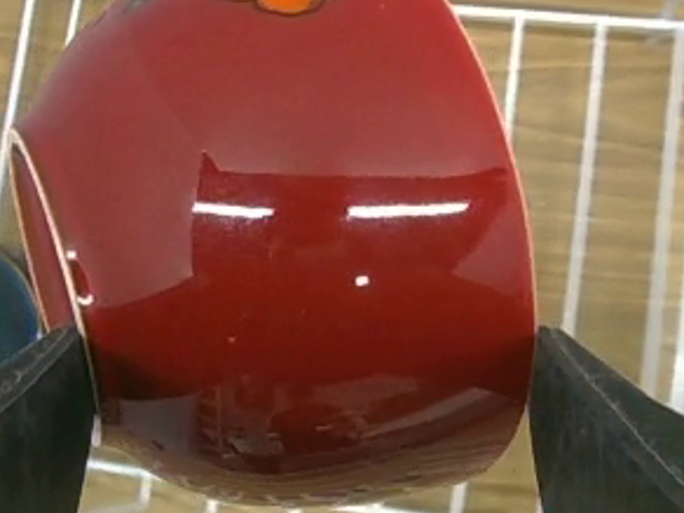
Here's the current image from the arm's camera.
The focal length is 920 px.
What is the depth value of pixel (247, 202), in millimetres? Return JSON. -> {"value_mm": 130}
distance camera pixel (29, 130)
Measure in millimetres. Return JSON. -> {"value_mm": 147}
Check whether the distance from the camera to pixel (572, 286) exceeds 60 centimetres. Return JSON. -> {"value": false}
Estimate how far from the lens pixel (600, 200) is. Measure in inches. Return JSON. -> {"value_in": 14.1}
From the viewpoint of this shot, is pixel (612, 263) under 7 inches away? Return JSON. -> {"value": false}
